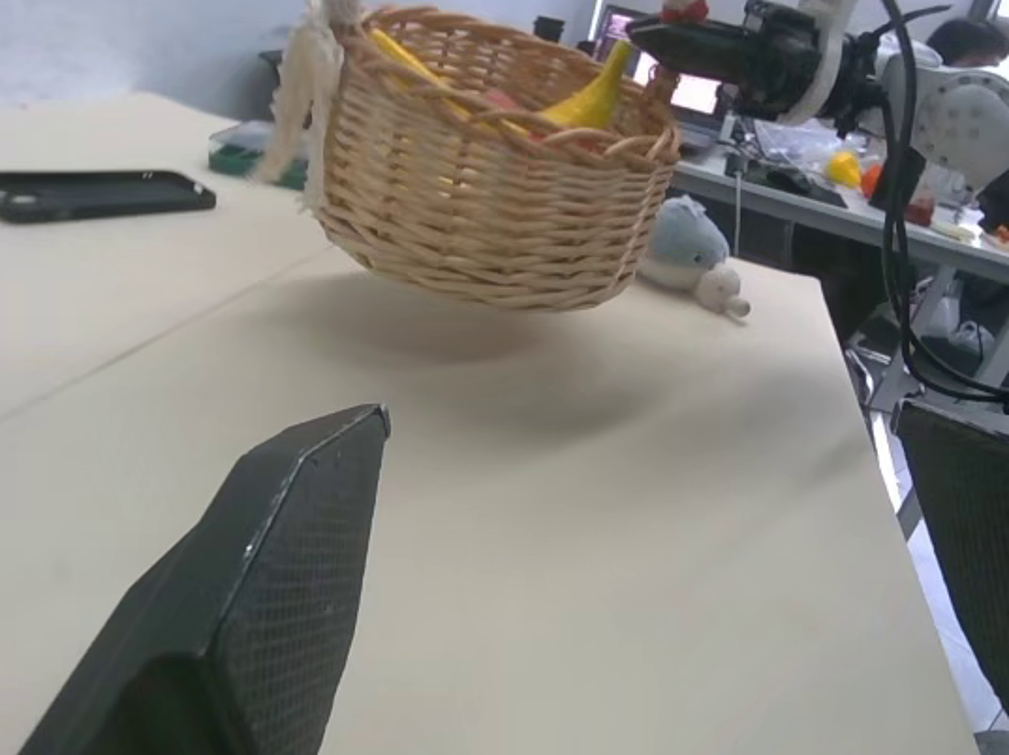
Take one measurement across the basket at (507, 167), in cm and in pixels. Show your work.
Physical span ≈ 19.8 cm
Endpoints: (288, 48), (646, 243)
Span in pixels = √((646 − 288)² + (243 − 48)²) = 408 px
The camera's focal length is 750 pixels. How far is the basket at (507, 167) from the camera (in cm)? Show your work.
Distance from the camera = focal length × physical span ÷ span in pixels = 750 × 19.8 ÷ 408 = 36.4 cm
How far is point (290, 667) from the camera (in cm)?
6.7
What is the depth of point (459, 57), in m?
0.471
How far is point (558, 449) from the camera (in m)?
0.353
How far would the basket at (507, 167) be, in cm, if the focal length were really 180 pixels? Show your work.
Distance from the camera = focal length × physical span ÷ span in pixels = 180 × 19.8 ÷ 408 = 8.7 cm
